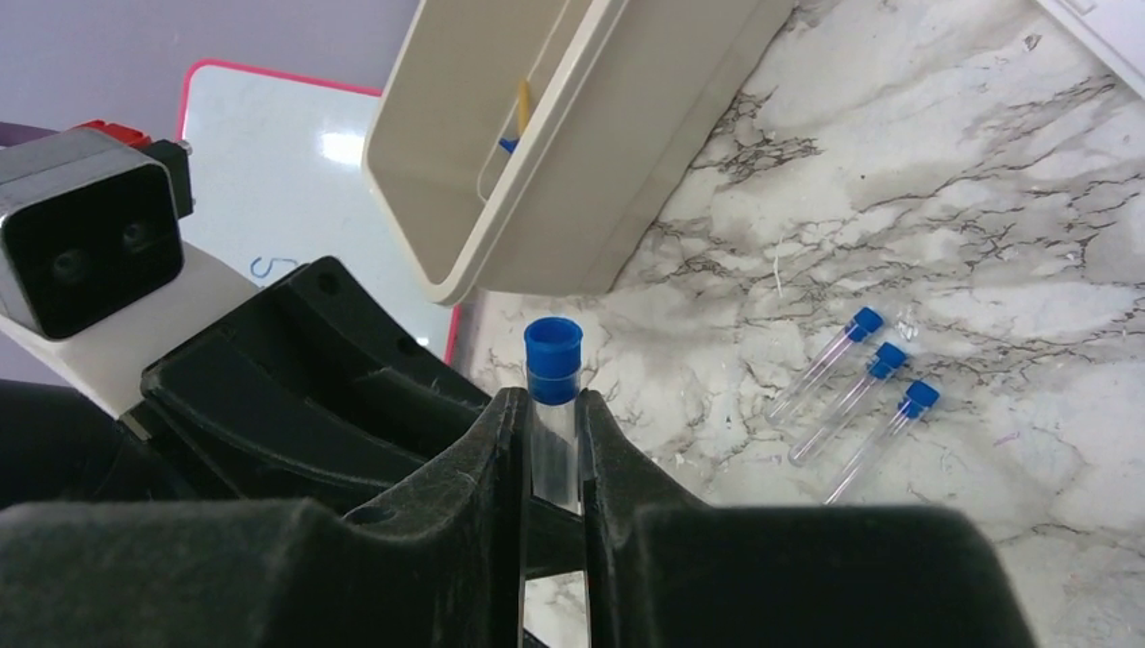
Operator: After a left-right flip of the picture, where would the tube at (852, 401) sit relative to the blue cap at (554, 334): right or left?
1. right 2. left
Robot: 2
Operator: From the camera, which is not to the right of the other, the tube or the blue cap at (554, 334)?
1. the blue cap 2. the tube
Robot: 1
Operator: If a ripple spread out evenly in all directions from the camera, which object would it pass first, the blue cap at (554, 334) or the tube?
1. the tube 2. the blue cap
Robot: 2
